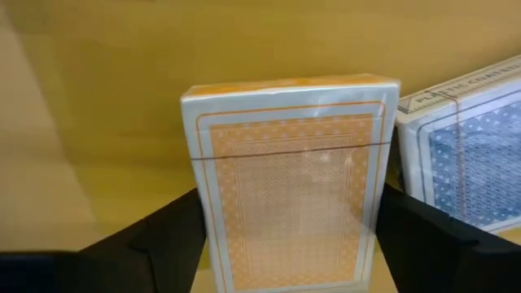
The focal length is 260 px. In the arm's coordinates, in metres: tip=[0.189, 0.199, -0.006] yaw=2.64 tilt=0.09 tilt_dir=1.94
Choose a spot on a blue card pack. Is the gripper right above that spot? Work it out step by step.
Blue card pack: pixel (464, 155)
Where the gripper would land: (287, 194)
Gap right in the image ≈ 0.060 m
Gap up in the image ≈ 0.022 m
Image right, in the arm's axes = (cos(yaw), sin(yaw)) = (cos(2.64), sin(2.64)) = (-0.877, 0.481)
Image up, in the arm's axes = (-sin(yaw), cos(yaw)) = (-0.481, -0.877)
Move = gap right · image right + gap up · image up = 0.060 · (-0.877, 0.481) + 0.022 · (-0.481, -0.877) = (-0.063, 0.010) m
New position = tip + move = (0.189, 0.199) + (-0.063, 0.010) = (0.126, 0.209) m
Distance to move = √((-0.063)² + 0.010²) = 0.064 m
Lined up (within 0.02 m)? 0.064 ≥ 0.02, so no
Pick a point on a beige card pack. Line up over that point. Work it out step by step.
Beige card pack: pixel (290, 179)
Where the gripper would land: (287, 194)
Gap right in the image ≈ -0.003 m
Gap up in the image ≈ 0.019 m
Image right, in the arm's axes = (cos(yaw), sin(yaw)) = (cos(2.64), sin(2.64)) = (-0.877, 0.481)
Image up, in the arm's axes = (-sin(yaw), cos(yaw)) = (-0.481, -0.877)
Move = gap right · image right + gap up · image up = -0.003 · (-0.877, 0.481) + 0.019 · (-0.481, -0.877) = (-0.007, -0.018) m
New position = tip + move = (0.189, 0.199) + (-0.007, -0.018) = (0.182, 0.181) m
Distance to move = √((-0.007)² + (-0.018)²) = 0.019 m
Already lined up (within 0.02 m)? 0.019 < 0.02, so yes
